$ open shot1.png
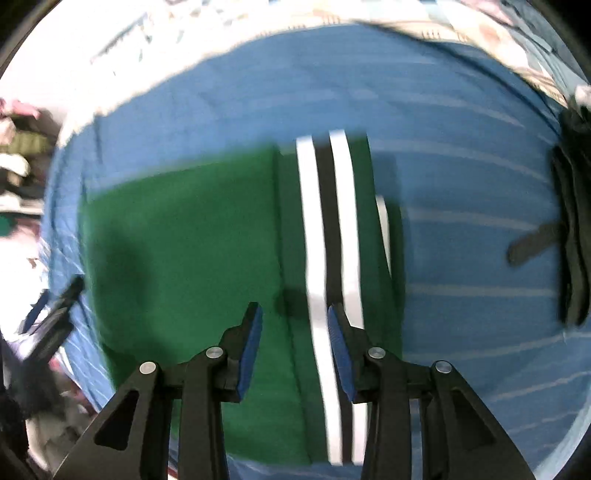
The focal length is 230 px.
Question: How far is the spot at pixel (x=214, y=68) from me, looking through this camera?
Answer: 30.8 cm

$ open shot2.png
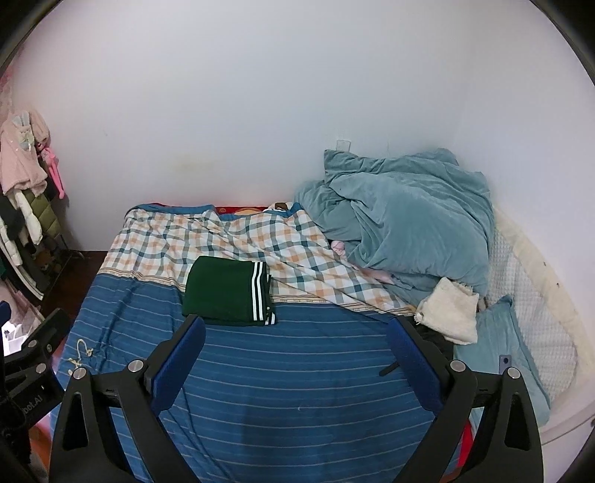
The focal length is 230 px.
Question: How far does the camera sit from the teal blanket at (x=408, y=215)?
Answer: 60.6 cm

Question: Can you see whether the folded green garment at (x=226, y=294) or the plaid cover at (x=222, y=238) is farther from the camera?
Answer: the plaid cover

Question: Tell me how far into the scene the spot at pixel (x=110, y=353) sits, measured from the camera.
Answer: 45.9 cm

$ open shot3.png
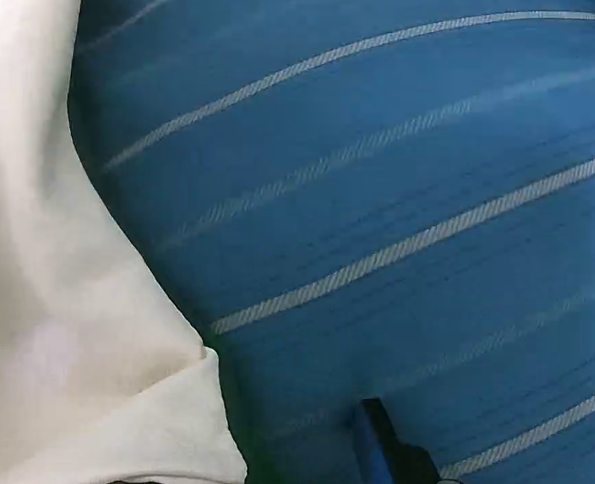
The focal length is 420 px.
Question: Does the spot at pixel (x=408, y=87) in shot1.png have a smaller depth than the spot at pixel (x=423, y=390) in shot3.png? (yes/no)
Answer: no

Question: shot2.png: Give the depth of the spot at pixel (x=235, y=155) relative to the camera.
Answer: 93.5 cm

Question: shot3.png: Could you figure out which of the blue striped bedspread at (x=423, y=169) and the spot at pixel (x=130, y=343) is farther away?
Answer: the blue striped bedspread at (x=423, y=169)

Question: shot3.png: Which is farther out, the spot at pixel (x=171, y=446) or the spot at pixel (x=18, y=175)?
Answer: the spot at pixel (x=18, y=175)

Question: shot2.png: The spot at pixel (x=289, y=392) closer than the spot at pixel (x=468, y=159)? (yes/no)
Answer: yes

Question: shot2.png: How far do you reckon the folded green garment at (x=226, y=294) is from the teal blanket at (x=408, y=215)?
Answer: 56.6 cm

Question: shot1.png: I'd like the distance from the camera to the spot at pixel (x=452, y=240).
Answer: 21.6 cm

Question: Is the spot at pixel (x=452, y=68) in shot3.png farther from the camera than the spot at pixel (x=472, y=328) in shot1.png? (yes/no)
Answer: no

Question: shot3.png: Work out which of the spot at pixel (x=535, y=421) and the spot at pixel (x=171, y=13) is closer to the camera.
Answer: the spot at pixel (x=535, y=421)

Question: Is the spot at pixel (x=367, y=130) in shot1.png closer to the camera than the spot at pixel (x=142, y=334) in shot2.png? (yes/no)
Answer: yes

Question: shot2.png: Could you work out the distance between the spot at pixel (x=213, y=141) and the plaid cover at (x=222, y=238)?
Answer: 43.5 cm

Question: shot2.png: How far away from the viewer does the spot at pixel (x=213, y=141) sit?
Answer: 88.0 cm

